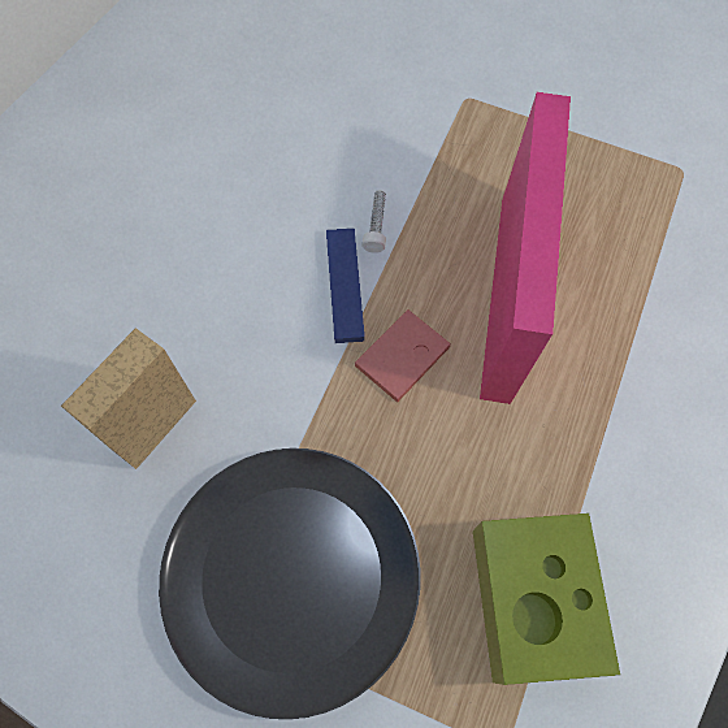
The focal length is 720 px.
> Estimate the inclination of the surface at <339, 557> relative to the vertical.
approximately 90°
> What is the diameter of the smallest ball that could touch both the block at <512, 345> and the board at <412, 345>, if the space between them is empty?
approximately 0.03m
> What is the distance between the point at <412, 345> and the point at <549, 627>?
approximately 0.26m
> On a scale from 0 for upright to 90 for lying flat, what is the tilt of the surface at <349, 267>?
approximately 90°
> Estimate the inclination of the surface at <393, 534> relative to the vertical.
approximately 69°
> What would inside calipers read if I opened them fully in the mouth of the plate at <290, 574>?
approximately 0.21m
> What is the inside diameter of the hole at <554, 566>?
approximately 0.02m
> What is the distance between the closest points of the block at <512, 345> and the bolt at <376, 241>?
approximately 0.11m
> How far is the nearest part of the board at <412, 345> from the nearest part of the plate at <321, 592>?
approximately 0.07m
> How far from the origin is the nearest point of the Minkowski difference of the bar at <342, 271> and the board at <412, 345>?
approximately 0.01m
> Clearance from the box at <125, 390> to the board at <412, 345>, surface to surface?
approximately 0.15m
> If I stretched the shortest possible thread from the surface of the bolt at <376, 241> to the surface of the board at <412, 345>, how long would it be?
approximately 0.07m
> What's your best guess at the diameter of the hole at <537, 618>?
approximately 0.04m
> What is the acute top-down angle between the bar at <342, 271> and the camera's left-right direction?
approximately 85°
